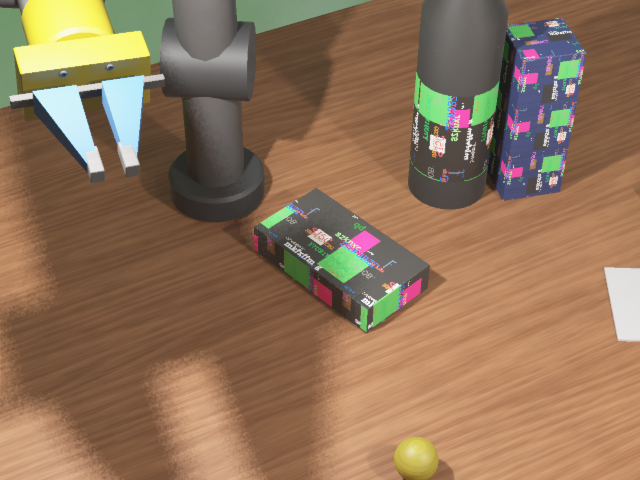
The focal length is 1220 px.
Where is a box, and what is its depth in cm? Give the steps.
Location: (535, 108)
Edges: (525, 196), (549, 19)
Apparent span = √((549 − 525)² + (196 − 19)²) = 179 px
Actual span ≈ 20.2 cm
Depth = focal length × actual span / apparent span = 1220 × 20.2 / 179 = 137.7 cm
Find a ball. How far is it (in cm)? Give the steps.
Location: (416, 459)
Edges: (394, 458), (438, 458)
Apparent span = 438 − 394 = 44 px
Actual span ≈ 3.9 cm
Depth = focal length × actual span / apparent span = 1220 × 3.9 / 44 = 108.1 cm
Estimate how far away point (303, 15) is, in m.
3.283
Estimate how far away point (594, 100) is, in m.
1.512
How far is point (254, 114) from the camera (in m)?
1.484
